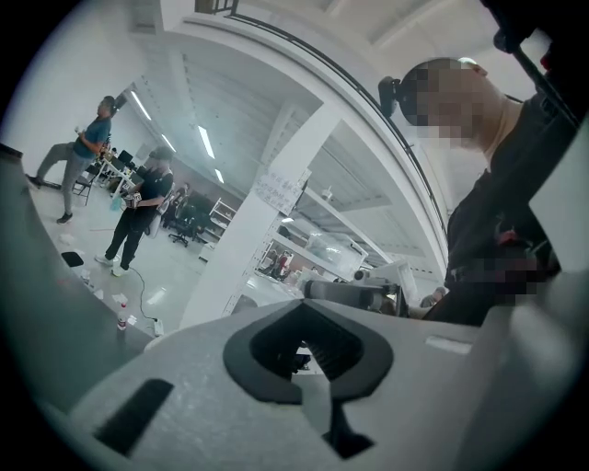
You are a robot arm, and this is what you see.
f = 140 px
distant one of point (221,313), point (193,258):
point (193,258)
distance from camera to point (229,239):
0.7 metres
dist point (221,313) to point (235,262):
0.3 metres
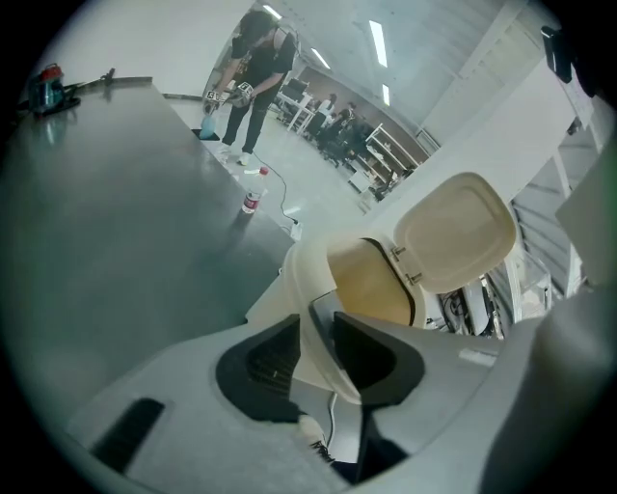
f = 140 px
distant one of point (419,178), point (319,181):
point (319,181)
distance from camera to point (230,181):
0.7 metres
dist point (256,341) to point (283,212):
1.3 metres
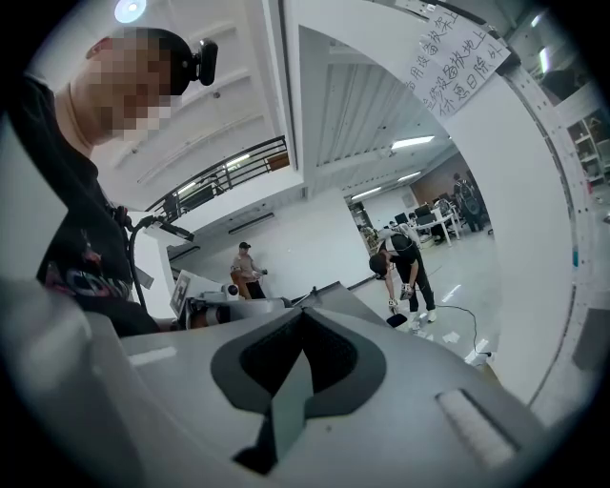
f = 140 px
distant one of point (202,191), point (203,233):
point (203,233)
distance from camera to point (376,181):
4.6 metres
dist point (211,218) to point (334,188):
3.3 metres
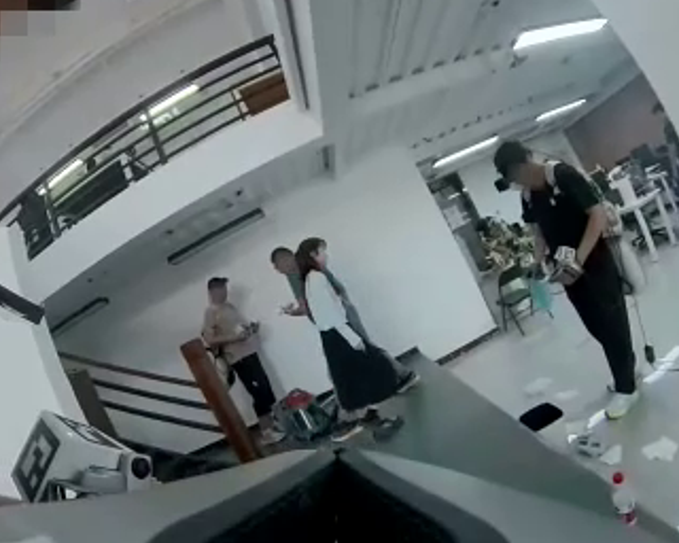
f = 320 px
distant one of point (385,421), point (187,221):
point (187,221)
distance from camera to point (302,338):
3.7 metres
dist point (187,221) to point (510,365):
3.7 metres
